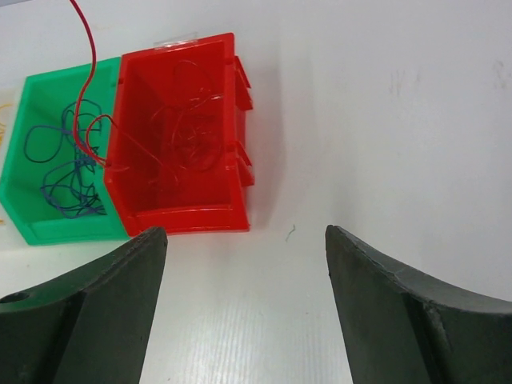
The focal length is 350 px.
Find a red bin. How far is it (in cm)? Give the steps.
Location: (179, 172)
Edges: (173, 45), (182, 232)
Size in the image = √((182 - 173)² + (232 - 45)²) = 187 px
True size ≈ 18.1 cm
Distance from the camera = focal length · true size / size in the image = 350 · 18.1 / 187 = 33.9 cm
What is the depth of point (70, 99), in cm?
38.7
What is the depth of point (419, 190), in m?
0.307
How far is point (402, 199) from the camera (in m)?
0.308
